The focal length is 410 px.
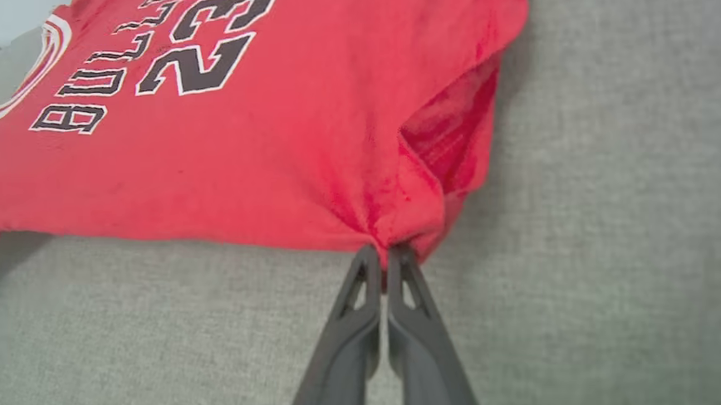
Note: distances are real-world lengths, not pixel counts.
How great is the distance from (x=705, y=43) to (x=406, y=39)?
10.5 cm

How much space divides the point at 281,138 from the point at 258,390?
3.89 inches

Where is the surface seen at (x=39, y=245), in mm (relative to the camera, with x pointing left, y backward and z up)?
(191, -244, -25)

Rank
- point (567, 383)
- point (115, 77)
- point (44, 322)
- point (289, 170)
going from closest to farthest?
point (567, 383), point (289, 170), point (44, 322), point (115, 77)

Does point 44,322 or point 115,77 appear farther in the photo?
point 115,77

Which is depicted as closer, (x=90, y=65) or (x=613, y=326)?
(x=613, y=326)

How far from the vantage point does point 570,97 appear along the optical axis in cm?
14.1

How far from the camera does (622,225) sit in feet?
0.381

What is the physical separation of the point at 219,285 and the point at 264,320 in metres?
0.029

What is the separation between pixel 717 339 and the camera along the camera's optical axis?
0.096 metres

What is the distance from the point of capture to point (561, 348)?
11.0 cm

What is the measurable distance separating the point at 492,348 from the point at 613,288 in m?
0.038

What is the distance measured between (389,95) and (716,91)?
108mm

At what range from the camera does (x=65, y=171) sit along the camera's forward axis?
21.9cm

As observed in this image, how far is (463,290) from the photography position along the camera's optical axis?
0.127m

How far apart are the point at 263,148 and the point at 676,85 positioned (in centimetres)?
15.0

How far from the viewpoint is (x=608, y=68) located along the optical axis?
0.140 meters

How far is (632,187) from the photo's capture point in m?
0.120

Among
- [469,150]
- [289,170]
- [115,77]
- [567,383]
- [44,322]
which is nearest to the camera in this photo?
[567,383]

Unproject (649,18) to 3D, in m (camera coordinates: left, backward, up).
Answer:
(-0.103, -0.142, 0.066)

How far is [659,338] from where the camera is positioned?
101mm

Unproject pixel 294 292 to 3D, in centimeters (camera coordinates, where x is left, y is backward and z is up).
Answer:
(2.5, -15.3, -3.4)

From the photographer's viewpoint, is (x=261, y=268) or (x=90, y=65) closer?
(x=261, y=268)
